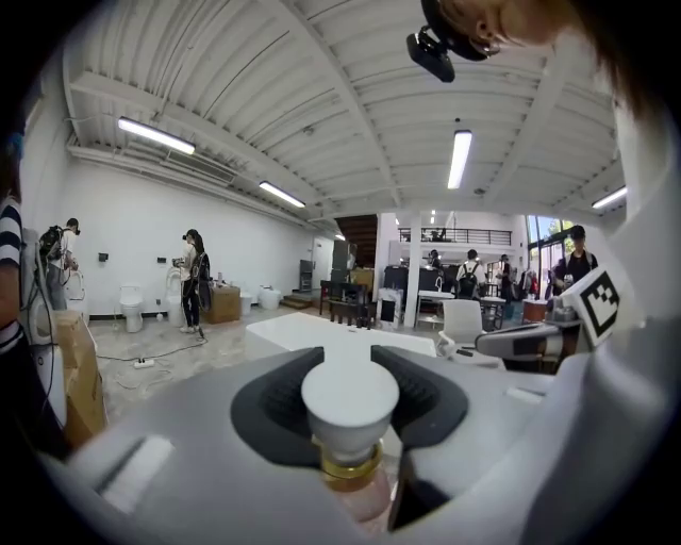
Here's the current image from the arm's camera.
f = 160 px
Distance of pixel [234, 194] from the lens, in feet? 9.0
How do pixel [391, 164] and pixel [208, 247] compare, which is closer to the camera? pixel [391, 164]
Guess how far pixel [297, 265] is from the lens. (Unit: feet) 17.1
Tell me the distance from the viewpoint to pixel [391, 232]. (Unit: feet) 16.4
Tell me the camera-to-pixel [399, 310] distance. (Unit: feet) 9.8
